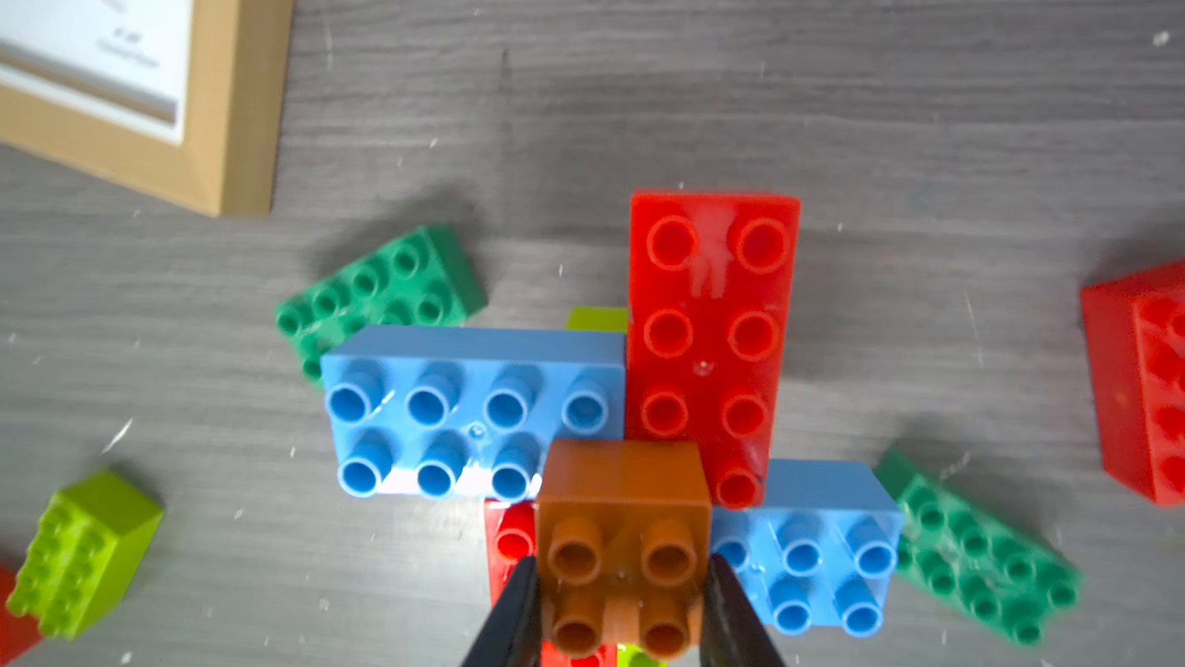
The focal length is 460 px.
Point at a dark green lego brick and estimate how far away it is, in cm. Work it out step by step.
Pixel: (974, 563)
Edge pixels: (937, 597), (989, 514)
Apparent size = √((989 - 937)² + (597 - 514)²) = 98 px
True size ≈ 3.1 cm
Depth = focal length × true size / apparent size = 460 × 3.1 / 98 = 14.6 cm
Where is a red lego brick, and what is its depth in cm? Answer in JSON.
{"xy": [712, 244], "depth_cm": 8.4}
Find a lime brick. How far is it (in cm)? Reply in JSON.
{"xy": [101, 520], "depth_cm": 19.6}
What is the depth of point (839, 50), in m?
0.14
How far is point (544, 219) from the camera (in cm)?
16.4
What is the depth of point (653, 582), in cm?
7.6
